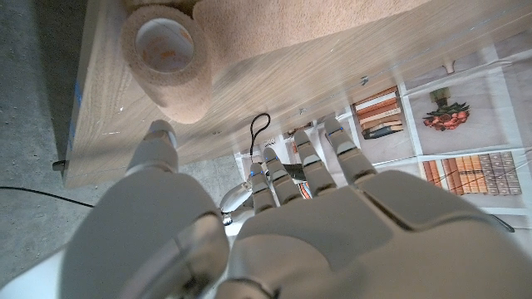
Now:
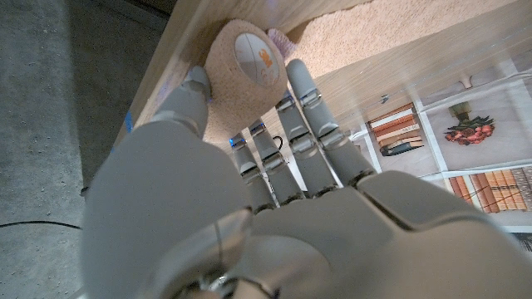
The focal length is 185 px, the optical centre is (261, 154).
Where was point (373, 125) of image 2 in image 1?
[358, 108]
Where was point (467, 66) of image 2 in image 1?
[450, 49]
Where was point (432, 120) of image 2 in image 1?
[413, 104]
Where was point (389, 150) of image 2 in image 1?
[370, 133]
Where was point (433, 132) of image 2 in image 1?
[413, 117]
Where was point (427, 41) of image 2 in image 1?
[400, 19]
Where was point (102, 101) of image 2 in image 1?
[74, 71]
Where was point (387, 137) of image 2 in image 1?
[370, 120]
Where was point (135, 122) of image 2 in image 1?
[84, 92]
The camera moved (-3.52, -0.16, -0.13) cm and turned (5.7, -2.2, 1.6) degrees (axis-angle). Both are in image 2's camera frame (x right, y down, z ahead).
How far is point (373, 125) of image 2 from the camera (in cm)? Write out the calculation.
In image 1: (358, 108)
Lens distortion: small
With the camera's turn undone = (358, 108) rotated by (-5.7, 2.2, -1.6) degrees = (364, 124)
Parallax in x = 364 - 373 = -9 px, too small to triangulate
Depth: about 69.8 cm
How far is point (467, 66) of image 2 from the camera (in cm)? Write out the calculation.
In image 1: (450, 49)
Lens distortion: small, but non-square pixels can throw off triangulation
Depth: about 41.4 cm
